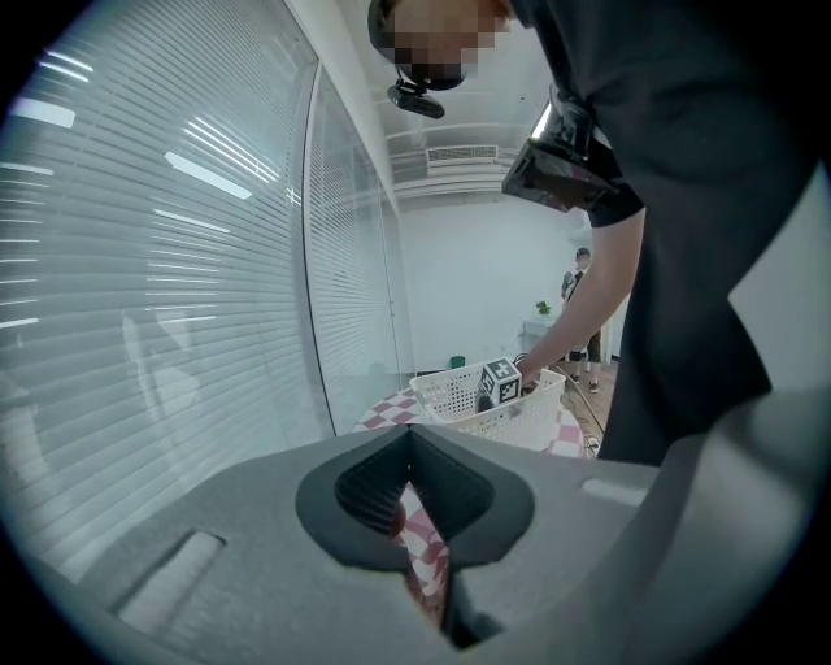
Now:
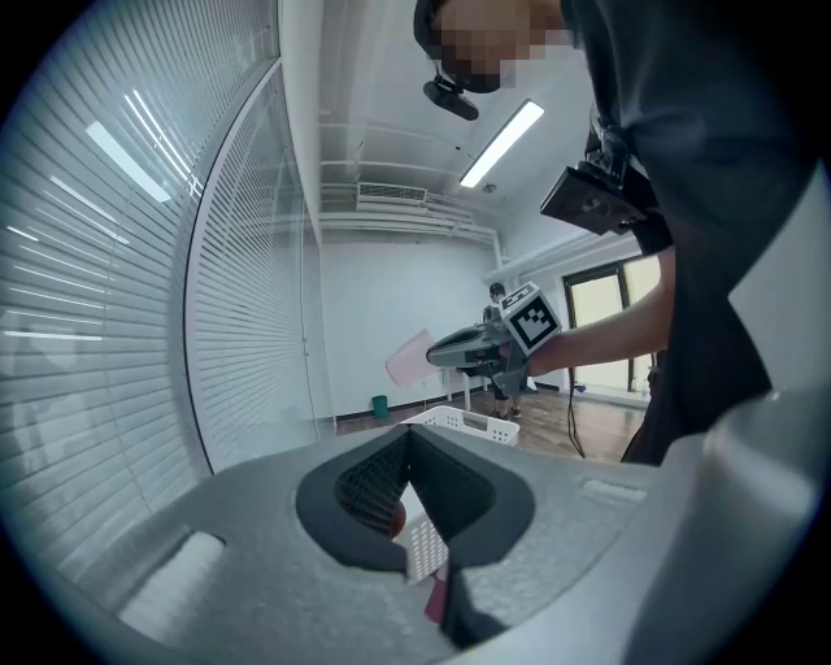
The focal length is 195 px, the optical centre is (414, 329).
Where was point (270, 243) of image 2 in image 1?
[355, 218]
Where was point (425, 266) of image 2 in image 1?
[504, 226]
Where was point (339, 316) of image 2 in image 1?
[420, 279]
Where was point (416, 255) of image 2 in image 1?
[494, 214]
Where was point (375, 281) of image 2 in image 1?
[454, 244]
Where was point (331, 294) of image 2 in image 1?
[412, 259]
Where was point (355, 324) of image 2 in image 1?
[435, 286]
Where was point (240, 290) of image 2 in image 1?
[340, 263]
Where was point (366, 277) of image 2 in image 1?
[445, 240]
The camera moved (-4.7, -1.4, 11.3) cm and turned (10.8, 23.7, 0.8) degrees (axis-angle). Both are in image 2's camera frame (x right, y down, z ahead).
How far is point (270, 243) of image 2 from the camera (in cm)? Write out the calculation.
Match in image 1: (355, 218)
Lens distortion: too large to triangulate
Depth by eye: about 74.6 cm
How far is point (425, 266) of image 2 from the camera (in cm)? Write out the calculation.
Match in image 1: (504, 226)
Lens distortion: too large to triangulate
Depth by eye: about 299.1 cm
